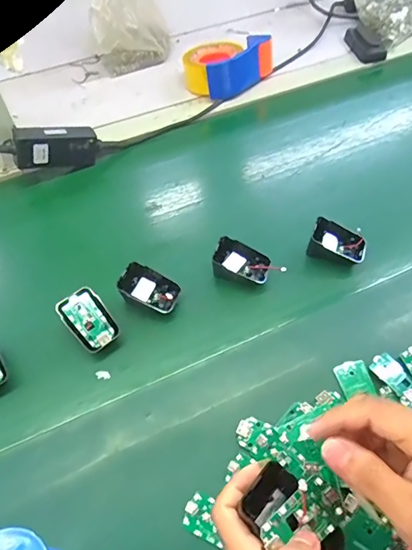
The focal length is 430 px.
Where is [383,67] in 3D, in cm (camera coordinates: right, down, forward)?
(33.6, -39.2, 81.6)

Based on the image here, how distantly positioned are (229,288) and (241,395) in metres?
0.133

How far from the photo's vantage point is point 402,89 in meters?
0.759

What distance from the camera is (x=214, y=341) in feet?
1.622

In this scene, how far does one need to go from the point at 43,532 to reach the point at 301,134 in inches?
25.04

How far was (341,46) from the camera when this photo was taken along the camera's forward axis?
85.7 centimetres

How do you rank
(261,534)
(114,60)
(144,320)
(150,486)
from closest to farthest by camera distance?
(261,534) → (150,486) → (144,320) → (114,60)

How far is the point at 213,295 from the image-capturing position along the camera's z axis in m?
0.525

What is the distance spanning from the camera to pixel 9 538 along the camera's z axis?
25.3 cm

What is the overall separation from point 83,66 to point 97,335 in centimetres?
61.9

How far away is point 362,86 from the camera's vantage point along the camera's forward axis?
82.2cm

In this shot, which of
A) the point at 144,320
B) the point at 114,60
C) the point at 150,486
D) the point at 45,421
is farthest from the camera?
the point at 114,60

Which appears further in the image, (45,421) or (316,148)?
(316,148)

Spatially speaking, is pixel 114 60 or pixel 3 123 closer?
pixel 3 123

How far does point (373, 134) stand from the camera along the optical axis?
0.700 m

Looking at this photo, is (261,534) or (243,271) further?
(243,271)

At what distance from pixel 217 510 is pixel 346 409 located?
4.27 inches

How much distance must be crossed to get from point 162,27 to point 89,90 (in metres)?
0.190

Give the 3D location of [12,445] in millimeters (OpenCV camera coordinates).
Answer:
(-192, 169, 428)

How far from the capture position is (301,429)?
407 millimetres

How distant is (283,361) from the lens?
0.463m

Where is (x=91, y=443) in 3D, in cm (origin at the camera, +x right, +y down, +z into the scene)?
(-11.1, 16.4, 42.1)

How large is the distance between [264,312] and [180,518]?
9.06 inches
